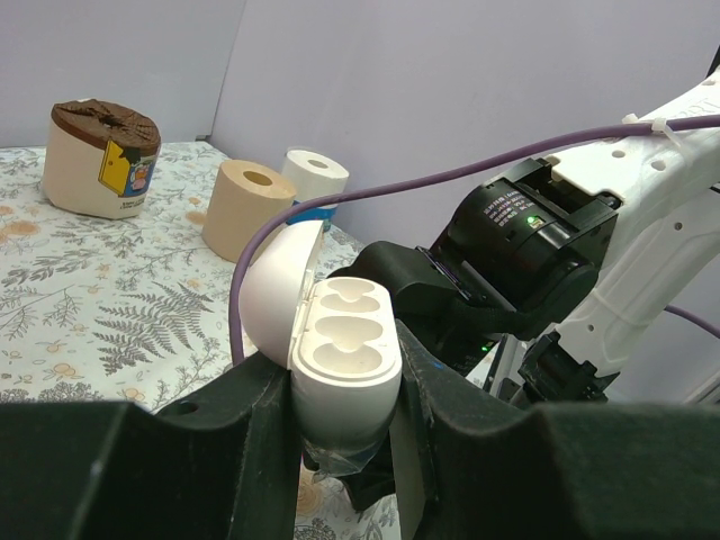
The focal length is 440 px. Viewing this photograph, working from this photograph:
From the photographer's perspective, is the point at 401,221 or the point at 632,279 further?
the point at 401,221

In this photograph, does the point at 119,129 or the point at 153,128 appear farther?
the point at 153,128

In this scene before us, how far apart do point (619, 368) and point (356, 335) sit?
438mm

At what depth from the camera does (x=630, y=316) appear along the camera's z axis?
409mm

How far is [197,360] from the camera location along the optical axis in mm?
433

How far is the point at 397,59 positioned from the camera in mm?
747

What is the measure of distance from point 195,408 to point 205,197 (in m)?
0.696

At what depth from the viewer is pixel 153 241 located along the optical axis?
0.565m

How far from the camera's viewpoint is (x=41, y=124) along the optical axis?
651 mm

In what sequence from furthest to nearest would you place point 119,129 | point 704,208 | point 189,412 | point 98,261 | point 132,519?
point 119,129
point 98,261
point 704,208
point 189,412
point 132,519

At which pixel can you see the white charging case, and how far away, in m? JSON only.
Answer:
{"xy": [343, 350], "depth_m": 0.097}

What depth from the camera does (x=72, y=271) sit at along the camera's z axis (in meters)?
0.461

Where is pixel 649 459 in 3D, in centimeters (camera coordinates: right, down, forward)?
(2.2, 1.4, 3.2)

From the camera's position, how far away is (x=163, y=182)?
702 mm

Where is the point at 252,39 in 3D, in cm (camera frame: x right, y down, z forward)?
(-19.4, -46.0, 86.0)

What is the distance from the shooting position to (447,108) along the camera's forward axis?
73.4 centimetres

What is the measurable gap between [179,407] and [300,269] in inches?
1.52

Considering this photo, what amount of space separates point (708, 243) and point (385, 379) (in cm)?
40.1
